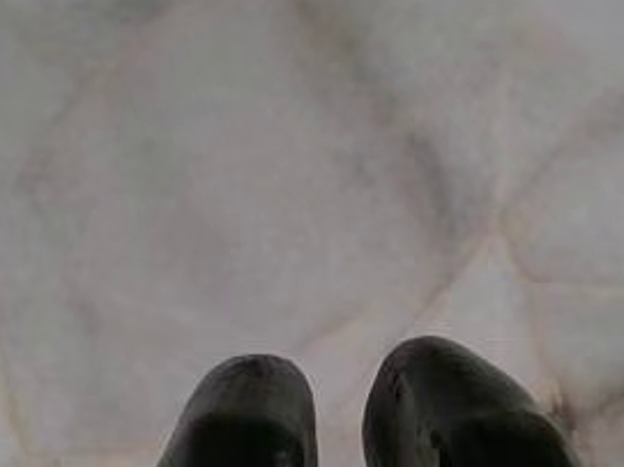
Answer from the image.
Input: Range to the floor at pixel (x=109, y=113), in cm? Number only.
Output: 73.3
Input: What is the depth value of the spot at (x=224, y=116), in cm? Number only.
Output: 72.6
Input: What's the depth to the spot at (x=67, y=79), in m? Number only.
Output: 0.744
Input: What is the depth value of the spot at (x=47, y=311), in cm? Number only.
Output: 69.6
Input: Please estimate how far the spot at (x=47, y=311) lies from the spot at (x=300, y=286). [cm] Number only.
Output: 19.1
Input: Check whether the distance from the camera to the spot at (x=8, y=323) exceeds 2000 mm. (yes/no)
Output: no
